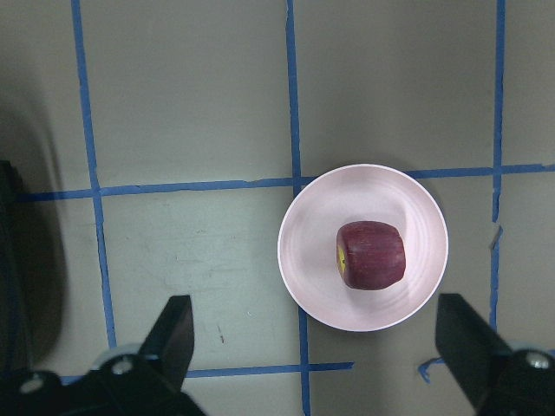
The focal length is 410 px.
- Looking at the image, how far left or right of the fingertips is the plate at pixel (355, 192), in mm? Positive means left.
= -65
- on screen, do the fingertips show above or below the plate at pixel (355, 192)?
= below
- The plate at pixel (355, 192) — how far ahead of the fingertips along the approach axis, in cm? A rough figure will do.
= 33
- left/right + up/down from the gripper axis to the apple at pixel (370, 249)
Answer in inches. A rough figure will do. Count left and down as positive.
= -3, 2
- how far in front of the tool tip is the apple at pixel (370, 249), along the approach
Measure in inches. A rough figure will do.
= 10
